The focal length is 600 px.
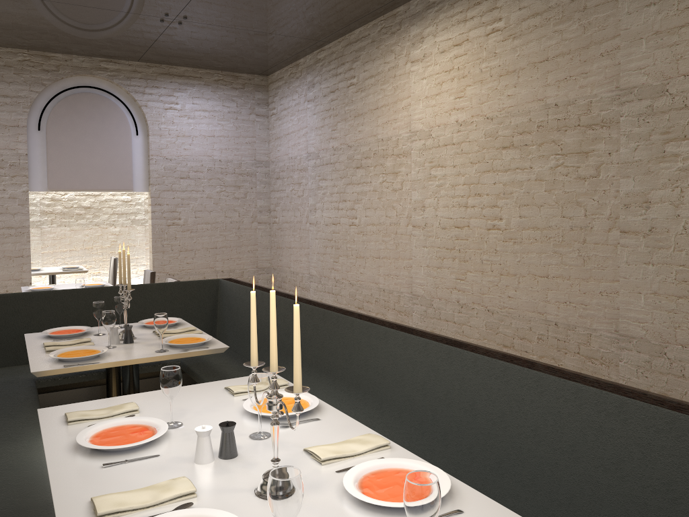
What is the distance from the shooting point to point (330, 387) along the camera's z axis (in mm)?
3513

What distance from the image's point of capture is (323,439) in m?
2.18

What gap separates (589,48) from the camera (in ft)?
14.8

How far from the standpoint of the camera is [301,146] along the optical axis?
891 centimetres

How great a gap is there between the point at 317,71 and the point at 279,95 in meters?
1.33

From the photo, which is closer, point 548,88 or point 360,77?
point 548,88

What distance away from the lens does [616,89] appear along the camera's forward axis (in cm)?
433

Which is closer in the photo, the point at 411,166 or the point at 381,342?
the point at 381,342

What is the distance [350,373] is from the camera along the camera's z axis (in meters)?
3.32

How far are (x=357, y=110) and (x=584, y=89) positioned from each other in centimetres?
338

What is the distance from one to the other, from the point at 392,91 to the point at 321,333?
391 cm

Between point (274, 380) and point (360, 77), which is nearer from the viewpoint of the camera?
point (274, 380)

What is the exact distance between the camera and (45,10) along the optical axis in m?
6.60

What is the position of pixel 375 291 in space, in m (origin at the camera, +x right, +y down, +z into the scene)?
(0.37, 0.71, 7.24)

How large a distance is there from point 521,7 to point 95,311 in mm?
4173

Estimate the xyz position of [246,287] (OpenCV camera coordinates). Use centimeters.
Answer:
(-79, 43, 479)

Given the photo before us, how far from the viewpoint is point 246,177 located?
9779 mm

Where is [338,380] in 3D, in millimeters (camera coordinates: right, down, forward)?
(-37, 846, 3442)

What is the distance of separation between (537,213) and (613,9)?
1.64m

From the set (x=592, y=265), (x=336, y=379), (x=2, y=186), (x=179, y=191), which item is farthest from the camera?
(x=179, y=191)

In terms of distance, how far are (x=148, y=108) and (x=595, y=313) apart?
277 inches

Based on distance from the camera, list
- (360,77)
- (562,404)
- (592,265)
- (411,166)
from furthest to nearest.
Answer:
(360,77), (411,166), (592,265), (562,404)

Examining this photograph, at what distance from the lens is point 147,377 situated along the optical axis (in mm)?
4732
